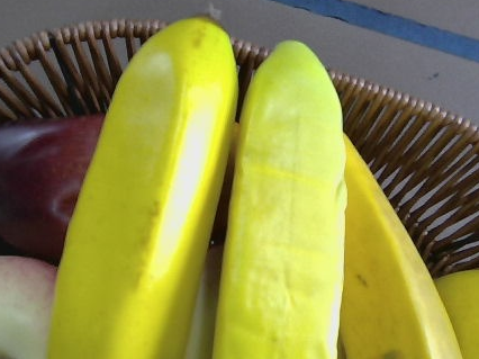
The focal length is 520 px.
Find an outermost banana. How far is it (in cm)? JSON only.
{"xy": [141, 225], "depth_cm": 14.4}
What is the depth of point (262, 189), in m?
0.146
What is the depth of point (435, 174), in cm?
22.3
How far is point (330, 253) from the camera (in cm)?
14.5
